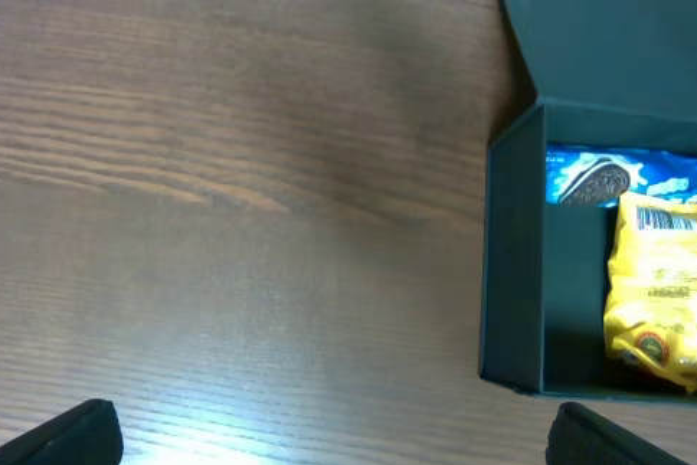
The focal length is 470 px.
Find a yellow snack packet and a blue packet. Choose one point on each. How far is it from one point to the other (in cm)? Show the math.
Yellow snack packet: at (670, 304), depth: about 32.8 cm
Blue packet: at (594, 173), depth: about 32.3 cm
Offset in the image plane: about 10.8 cm
Depth offset = 32.8 - 32.3 = 0.5 cm
Total distance = sqrt(offset in the image plane^2 + depth offset^2) = sqrt(10.8^2 + 0.5^2) = 10.8 cm
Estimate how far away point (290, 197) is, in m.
0.353
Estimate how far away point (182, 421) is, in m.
0.328
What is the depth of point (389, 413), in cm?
34.0
